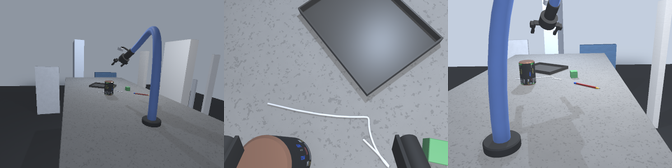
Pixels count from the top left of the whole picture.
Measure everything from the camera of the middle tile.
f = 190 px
Along the camera's viewing axis, pixel 278,4 is 44.4 cm out.
Along the camera's viewing axis, the can located at 275,153 is 23.9 cm out.
The tray located at 371,36 has a depth from the camera of 39.0 cm.
The estimated distance from the tray located at 371,36 to the can located at 275,153 is 27.7 cm.
Pixel 351,142 and the block located at 435,151 differ in depth, and the closer of them is the block located at 435,151.
The real-world distance between the block located at 435,151 and pixel 278,4 is approximately 42.7 cm.
